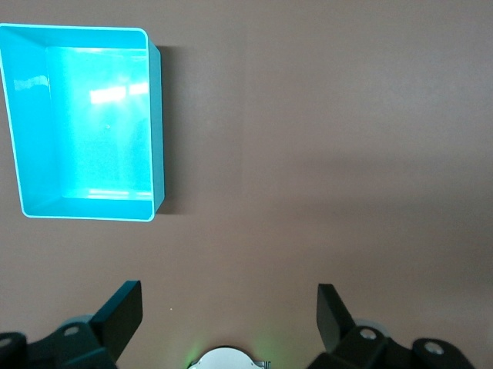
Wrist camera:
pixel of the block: no block in view
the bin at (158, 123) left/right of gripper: left
